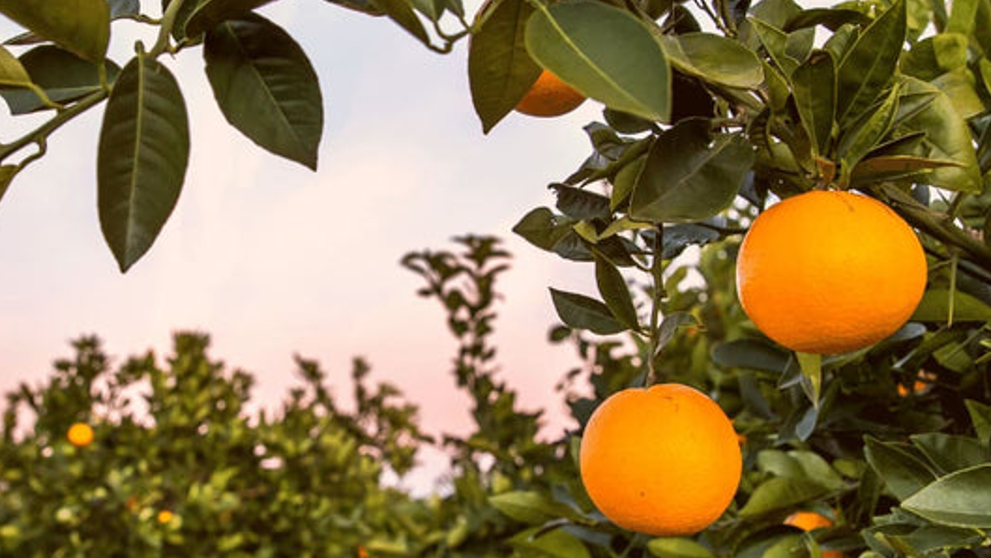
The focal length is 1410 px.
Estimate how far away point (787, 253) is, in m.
0.616
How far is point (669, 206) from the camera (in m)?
0.594
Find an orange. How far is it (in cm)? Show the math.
Position in the image: (830, 272)
Edge pixels: (737, 276), (926, 268)
Apparent size = √((926 − 737)² + (276 − 268)²) = 189 px
True size ≈ 8.3 cm
Depth = focal length × true size ÷ apparent size = 1410 × 8.3 ÷ 189 = 61.9 cm
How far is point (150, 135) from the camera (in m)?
0.531
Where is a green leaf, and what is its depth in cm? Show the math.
Position in the image: (141, 158)
Edge pixels: (126, 270), (150, 58)
Apparent size = √((150 − 126)² + (270 − 58)²) = 213 px
True size ≈ 8.0 cm
Depth = focal length × true size ÷ apparent size = 1410 × 8.0 ÷ 213 = 53.0 cm
